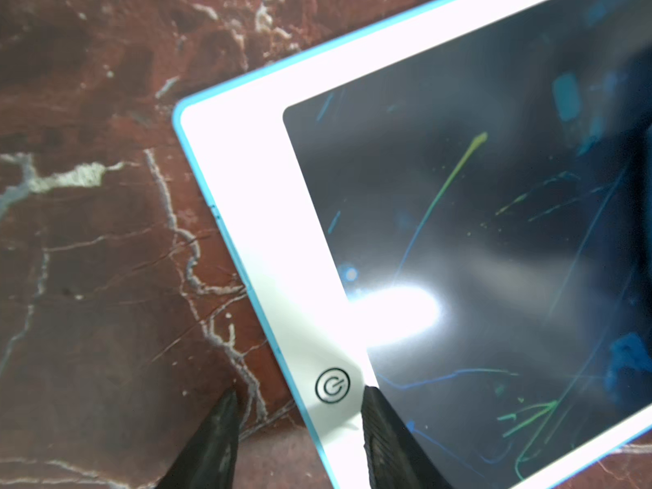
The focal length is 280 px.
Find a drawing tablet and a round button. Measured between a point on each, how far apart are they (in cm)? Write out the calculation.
Drawing tablet: at (417, 168), depth ≈ 9.2 cm
Round button: at (332, 384), depth ≈ 10.0 cm
Difference in the image plane ≈ 7.6 cm
Depth difference = 10.0 - 9.2 = 0.8 cm
Straight-line distance = √(difference in the image plane² + depth difference²) = √(7.6² + 0.8²) = 7.6 cm
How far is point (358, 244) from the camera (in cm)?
9.3
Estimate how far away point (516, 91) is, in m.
0.093
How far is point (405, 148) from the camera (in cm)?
9.0
